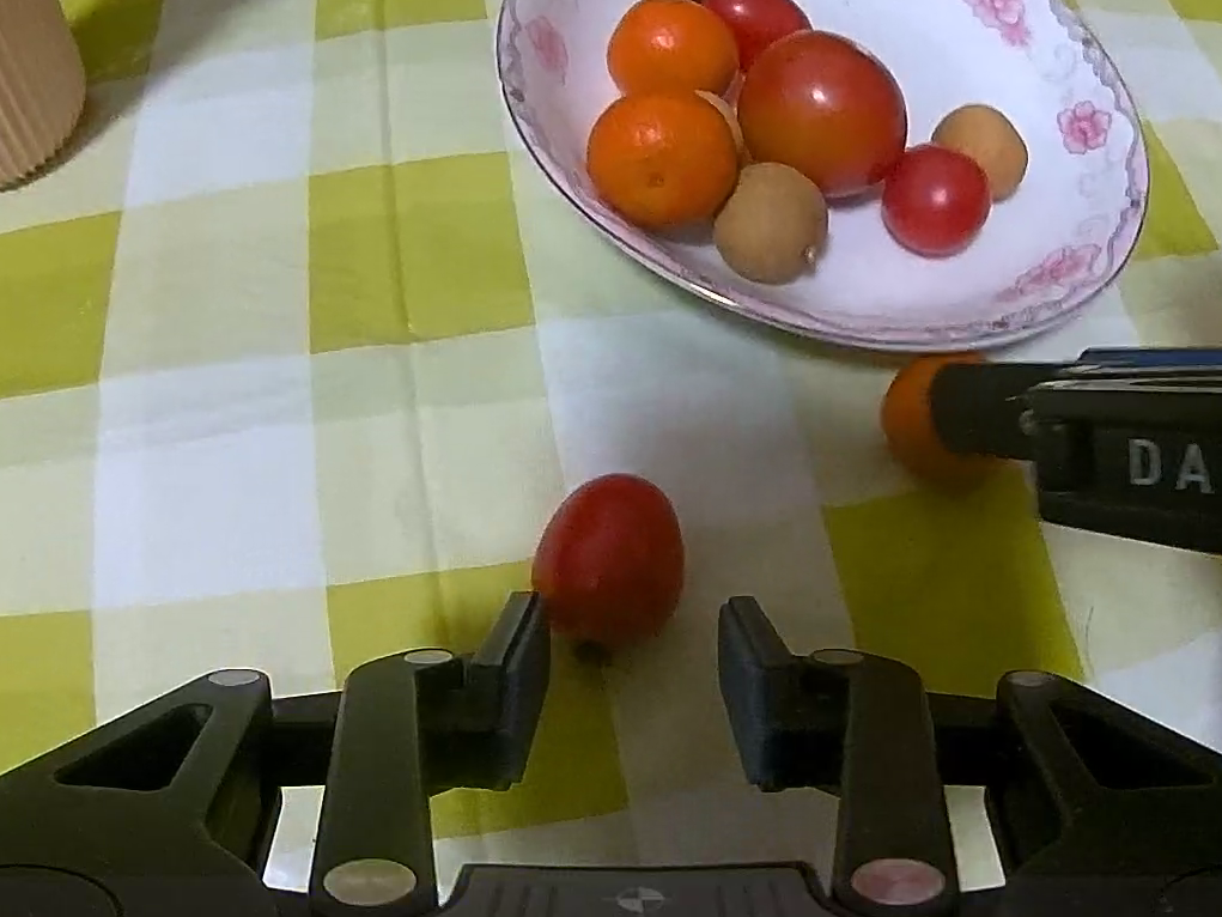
Operator: Dragging the mouse pointer from the small orange at <664, 166> to the red tomato at <937, 199> in this image, which way would it move, left or right?
Robot: Right.
Operator: If the red tomato at <937, 199> were turned to face toward the small orange at <664, 166>, which way would it face in the image, right or left?
Robot: Left.
